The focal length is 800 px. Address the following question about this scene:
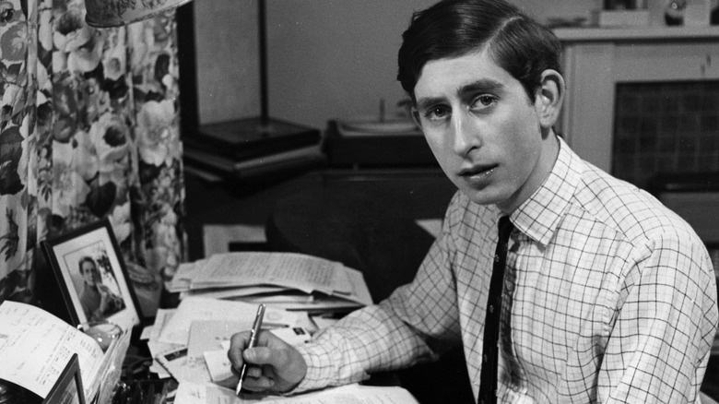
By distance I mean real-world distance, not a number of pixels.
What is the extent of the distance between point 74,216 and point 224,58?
1560mm

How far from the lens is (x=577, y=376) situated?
3.25ft

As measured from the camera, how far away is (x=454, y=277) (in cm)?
124

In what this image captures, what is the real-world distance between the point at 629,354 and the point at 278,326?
553mm

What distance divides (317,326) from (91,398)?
19.0 inches

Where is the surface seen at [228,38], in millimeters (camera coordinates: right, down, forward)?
(-485, -604, 2947)

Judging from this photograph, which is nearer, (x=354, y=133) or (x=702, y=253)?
(x=702, y=253)

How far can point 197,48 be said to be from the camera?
2.72 meters

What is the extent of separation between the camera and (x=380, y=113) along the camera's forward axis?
3.20 metres

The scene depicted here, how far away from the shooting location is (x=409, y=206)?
2.01m

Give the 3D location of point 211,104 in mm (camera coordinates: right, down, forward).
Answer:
(-537, -353, 2896)

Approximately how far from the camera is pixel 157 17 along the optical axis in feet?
5.41

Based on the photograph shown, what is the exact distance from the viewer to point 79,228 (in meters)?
1.29

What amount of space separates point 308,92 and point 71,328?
2.55 metres

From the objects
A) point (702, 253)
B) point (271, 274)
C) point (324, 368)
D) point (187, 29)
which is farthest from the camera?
point (187, 29)

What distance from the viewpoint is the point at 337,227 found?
6.08 feet

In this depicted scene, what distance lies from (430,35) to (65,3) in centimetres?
70

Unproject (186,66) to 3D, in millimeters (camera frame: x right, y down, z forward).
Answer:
(-592, -463, 2736)

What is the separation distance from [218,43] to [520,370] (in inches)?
80.9

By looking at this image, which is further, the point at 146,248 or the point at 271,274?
the point at 146,248

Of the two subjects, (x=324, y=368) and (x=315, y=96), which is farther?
(x=315, y=96)

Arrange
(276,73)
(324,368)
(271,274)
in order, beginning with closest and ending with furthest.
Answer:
(324,368)
(271,274)
(276,73)

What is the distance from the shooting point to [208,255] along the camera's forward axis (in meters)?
2.79
